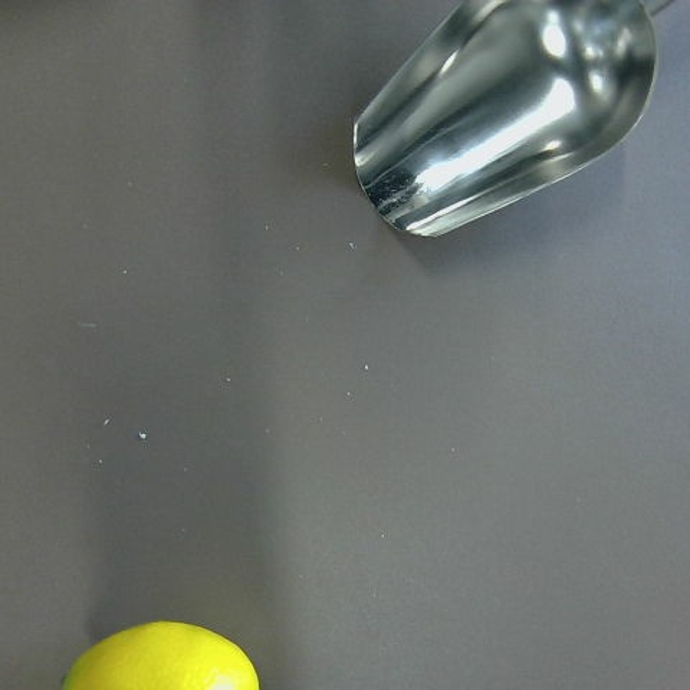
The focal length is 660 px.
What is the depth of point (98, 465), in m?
0.338
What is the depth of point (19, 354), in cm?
33.6
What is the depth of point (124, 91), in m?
0.337
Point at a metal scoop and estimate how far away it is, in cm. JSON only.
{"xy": [521, 89], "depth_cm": 31.4}
